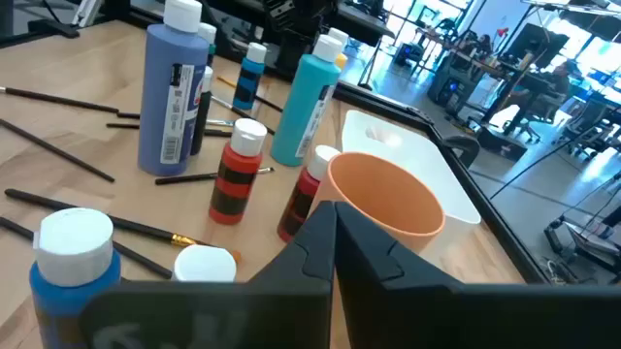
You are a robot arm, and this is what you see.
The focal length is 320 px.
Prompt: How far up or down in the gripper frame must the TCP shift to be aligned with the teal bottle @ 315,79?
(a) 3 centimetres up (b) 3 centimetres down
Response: a

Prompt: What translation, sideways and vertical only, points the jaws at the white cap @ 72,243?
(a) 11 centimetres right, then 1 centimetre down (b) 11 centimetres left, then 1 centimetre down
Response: b

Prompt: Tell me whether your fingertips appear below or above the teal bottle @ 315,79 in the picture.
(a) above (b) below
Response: b

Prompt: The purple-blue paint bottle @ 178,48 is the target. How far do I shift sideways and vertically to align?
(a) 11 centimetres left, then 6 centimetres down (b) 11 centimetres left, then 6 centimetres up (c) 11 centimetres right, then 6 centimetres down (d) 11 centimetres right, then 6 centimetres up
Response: b

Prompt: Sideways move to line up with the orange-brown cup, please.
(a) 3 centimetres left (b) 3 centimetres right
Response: b

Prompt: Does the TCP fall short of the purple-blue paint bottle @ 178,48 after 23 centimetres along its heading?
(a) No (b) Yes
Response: a

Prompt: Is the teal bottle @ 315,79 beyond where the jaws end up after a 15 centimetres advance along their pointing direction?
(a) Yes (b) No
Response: a

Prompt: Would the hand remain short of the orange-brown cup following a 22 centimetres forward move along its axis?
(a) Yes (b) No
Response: b

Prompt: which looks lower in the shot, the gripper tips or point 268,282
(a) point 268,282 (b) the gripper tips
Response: a

